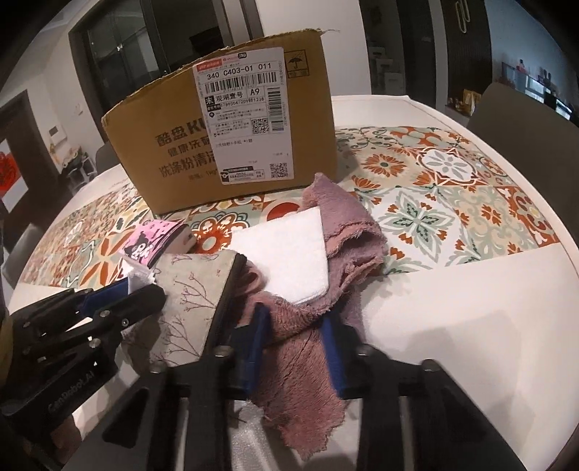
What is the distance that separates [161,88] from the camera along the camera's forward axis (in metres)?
0.130

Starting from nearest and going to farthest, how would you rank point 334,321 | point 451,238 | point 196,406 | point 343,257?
point 196,406, point 334,321, point 343,257, point 451,238

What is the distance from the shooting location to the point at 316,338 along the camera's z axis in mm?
114

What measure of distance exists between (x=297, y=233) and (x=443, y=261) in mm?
109

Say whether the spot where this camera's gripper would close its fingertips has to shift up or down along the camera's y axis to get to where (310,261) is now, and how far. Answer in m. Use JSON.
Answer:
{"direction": "up", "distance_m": 0.030}

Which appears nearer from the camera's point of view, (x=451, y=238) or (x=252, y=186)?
(x=451, y=238)

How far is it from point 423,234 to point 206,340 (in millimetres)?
170

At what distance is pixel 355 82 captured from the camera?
3.490 ft

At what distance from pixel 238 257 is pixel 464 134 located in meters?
0.430

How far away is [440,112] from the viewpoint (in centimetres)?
175.6

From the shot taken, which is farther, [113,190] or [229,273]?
[113,190]

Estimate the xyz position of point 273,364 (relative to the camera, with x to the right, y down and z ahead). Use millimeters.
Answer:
(-10, 61, 107)

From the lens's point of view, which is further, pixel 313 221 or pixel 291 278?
pixel 313 221

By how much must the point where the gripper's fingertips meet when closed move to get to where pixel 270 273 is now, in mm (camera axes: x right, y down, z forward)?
(-15, -22, 7)

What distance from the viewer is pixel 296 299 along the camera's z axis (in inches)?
4.58

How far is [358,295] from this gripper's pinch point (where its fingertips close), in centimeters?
4.1

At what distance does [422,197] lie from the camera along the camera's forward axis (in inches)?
7.31

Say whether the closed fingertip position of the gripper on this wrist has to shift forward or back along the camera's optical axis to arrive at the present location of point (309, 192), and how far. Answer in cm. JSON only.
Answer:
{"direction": "forward", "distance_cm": 4.0}

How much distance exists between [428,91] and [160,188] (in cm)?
311.7

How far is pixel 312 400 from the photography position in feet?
0.309

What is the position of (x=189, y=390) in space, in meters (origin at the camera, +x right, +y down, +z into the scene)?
(-0.037, 0.051, 0.063)

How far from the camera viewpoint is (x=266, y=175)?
21.1 centimetres

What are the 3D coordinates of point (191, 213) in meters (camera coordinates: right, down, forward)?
(-0.117, -0.042, 0.237)

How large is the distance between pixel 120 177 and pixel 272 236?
615mm

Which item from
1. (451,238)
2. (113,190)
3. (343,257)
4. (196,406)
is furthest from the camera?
(113,190)

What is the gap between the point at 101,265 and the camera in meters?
0.216

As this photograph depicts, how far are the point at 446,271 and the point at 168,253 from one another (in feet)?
0.686
